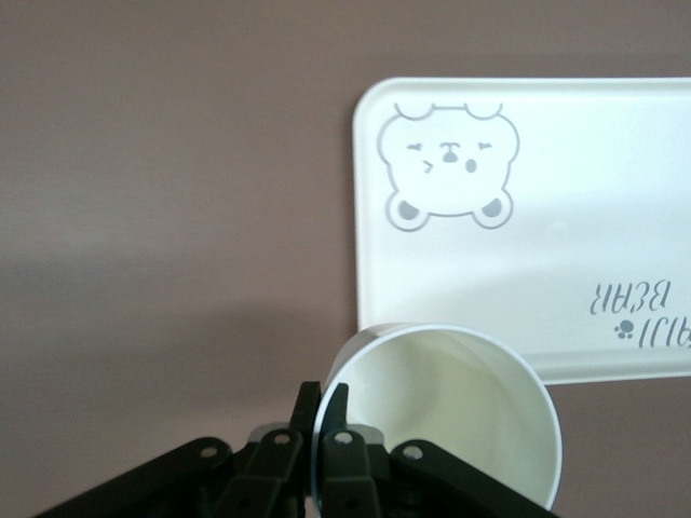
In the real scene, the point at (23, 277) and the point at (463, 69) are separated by thirty-four centimetres, point to point.
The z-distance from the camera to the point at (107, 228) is twenty-nine centimetres.
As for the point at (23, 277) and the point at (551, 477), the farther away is the point at (23, 277).
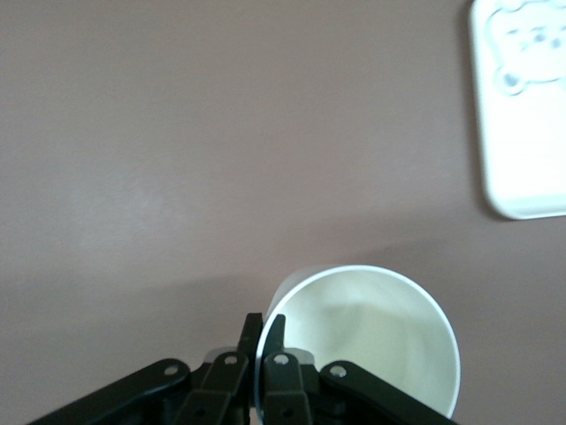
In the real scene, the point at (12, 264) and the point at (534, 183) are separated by forty-nine centimetres, point to point.
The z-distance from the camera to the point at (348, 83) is thirty-two centimetres.
